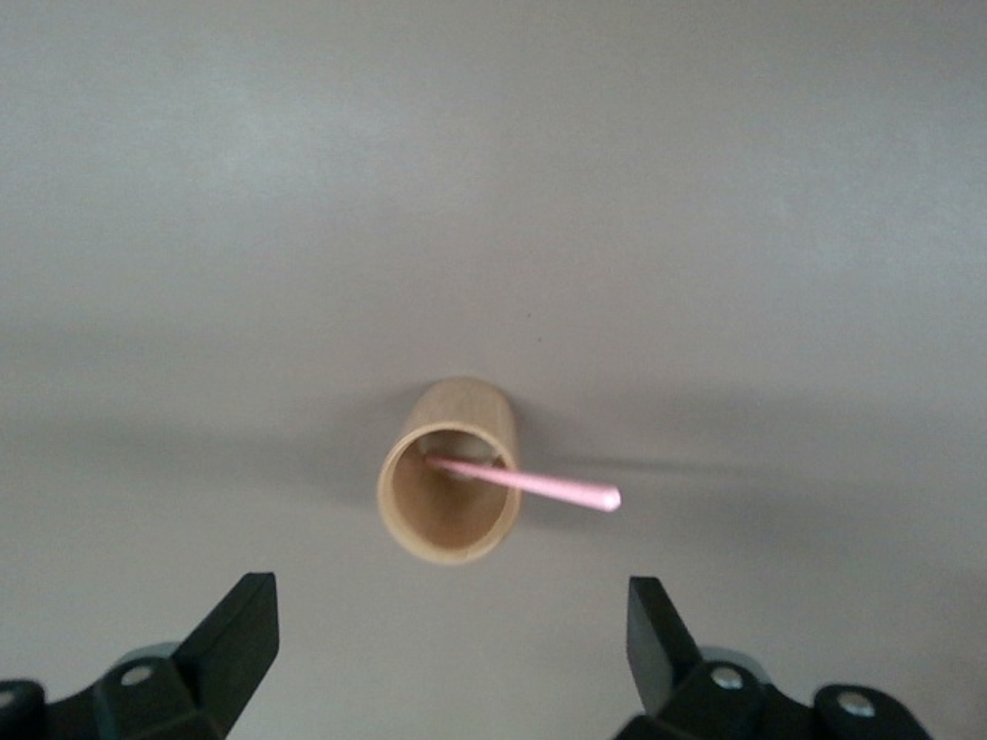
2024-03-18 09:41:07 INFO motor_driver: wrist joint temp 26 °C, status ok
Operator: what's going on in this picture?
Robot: a tan cylindrical container with a thin pink stick leaning in it sits on a plain grey surface, with two black gripper fingers at the bottom edge.
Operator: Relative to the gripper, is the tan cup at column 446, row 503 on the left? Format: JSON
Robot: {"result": true}
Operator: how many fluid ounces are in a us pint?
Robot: there are 16 us fluid ounces in a us pint.
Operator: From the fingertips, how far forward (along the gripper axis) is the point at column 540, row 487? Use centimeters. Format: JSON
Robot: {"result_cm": 12.9}
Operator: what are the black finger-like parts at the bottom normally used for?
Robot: gripping and picking things up
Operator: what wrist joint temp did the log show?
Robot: 26 °C
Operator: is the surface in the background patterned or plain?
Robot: plain, no real pattern
